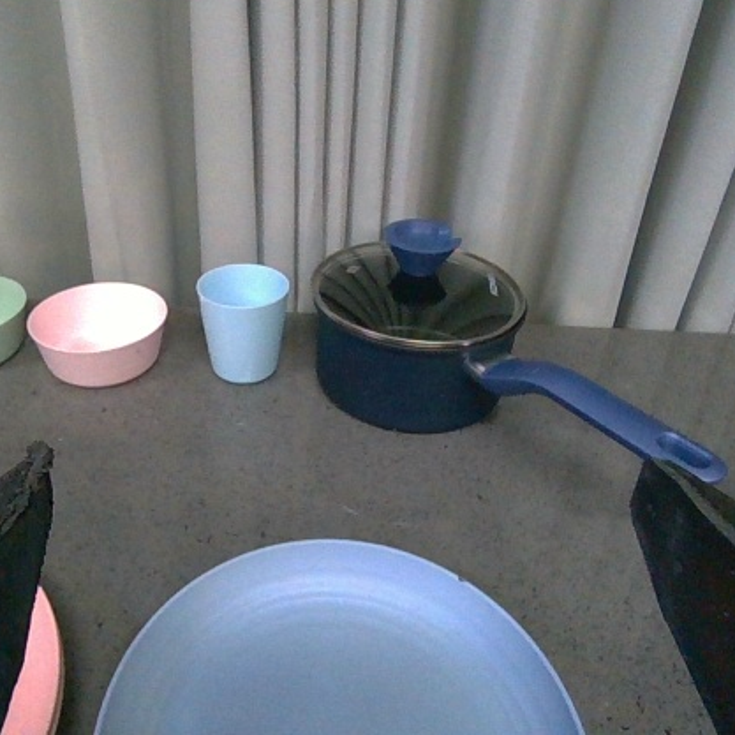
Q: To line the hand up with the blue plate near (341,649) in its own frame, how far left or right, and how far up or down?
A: right by 1.0 in and down by 10.7 in
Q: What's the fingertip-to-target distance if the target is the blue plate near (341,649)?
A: 12.5 in
